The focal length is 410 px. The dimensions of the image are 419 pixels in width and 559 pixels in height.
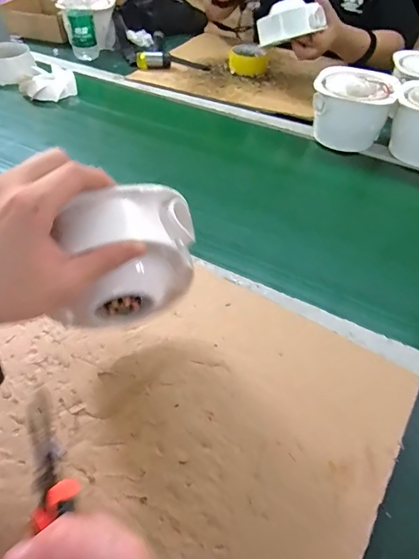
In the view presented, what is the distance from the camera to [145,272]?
0.335 meters

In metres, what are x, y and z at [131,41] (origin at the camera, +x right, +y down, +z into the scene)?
(-0.208, -0.636, 1.085)

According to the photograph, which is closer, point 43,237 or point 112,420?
point 43,237

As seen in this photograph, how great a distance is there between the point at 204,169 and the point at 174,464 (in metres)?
0.496

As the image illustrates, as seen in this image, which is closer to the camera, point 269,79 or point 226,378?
point 226,378

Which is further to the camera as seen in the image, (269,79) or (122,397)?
(269,79)

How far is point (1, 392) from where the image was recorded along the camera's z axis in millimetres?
382

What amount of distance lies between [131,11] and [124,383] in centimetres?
112.2

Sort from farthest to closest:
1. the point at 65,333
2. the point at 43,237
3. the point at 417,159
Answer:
the point at 417,159 → the point at 65,333 → the point at 43,237

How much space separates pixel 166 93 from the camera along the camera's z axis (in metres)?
0.894

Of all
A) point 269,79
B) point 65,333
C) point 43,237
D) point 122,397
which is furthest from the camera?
point 269,79

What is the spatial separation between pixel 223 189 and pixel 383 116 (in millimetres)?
299

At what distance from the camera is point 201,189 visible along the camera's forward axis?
0.659 metres

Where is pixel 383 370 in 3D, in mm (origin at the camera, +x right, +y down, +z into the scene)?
(176, 92, 410)

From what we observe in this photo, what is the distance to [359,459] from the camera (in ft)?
1.123

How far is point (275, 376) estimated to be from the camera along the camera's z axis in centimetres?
39.9

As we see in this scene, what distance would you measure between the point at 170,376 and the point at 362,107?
563mm

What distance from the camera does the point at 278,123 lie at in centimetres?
80.1

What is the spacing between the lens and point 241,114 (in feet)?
2.695

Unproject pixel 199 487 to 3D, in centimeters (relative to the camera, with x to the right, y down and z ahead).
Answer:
(-0.8, 16.9, 32.9)

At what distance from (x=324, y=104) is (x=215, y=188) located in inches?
9.54

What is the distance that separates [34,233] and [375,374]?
1.106ft

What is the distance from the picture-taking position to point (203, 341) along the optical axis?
0.428 meters
